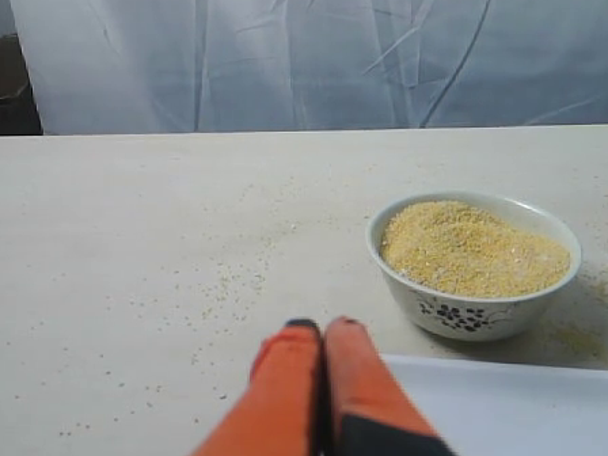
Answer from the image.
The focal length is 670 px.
**Which one is farther, camera-wise: point (155, 445) or point (152, 280)?**
In terms of distance to the camera, between point (155, 445) and point (152, 280) the larger belongs to point (152, 280).

**Which is at less depth: point (220, 84) or point (463, 276)?**
Between point (220, 84) and point (463, 276), the lens is nearest to point (463, 276).

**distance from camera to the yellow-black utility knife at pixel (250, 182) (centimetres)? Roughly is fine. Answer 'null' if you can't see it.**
null

**Check whether the distance from the camera to the white tray at pixel (591, 449) is below 72 cm. Yes or no? Answer 'null' if you can't see it.**
Yes.

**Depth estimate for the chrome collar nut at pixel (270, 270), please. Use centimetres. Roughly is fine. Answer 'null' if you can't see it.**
null

**Point to a small white bowl. Answer 'null' if you can't see it.**
(474, 266)

